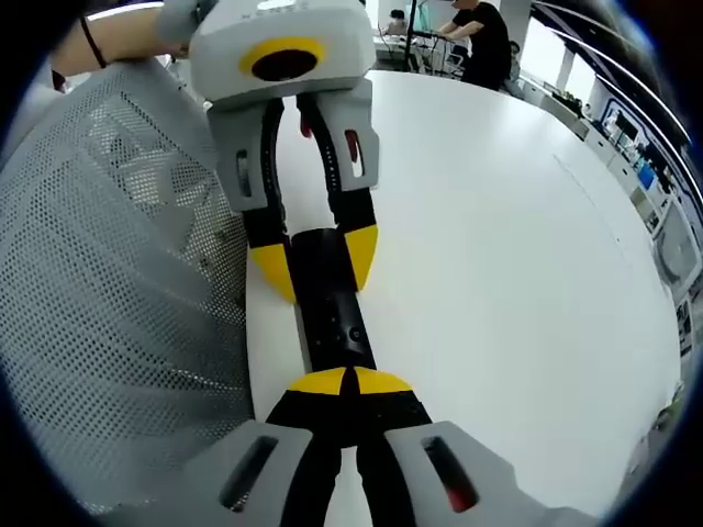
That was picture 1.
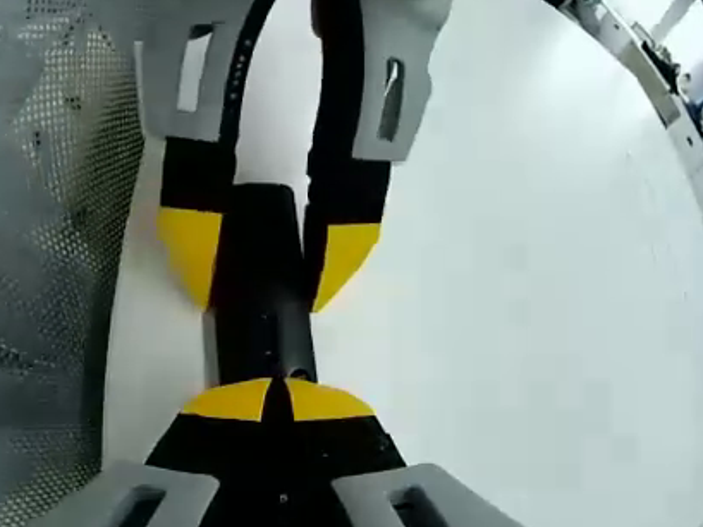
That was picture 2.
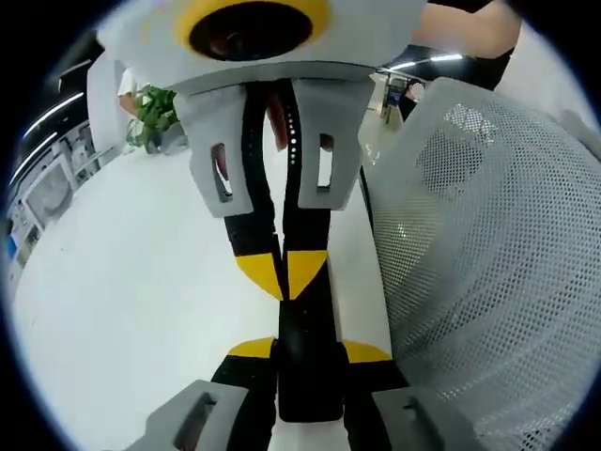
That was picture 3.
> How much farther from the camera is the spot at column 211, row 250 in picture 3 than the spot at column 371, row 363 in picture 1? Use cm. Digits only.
4.8
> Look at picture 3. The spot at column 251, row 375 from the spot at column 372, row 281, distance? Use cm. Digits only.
12.6
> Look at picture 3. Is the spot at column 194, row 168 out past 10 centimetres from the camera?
No.
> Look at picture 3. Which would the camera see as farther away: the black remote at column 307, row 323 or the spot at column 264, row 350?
black remote at column 307, row 323
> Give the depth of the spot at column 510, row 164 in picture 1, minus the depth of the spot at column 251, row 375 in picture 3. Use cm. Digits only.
20.3
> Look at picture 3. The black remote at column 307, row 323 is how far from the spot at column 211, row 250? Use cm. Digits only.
12.1
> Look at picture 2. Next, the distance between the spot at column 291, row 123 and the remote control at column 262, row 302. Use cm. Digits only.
10.1
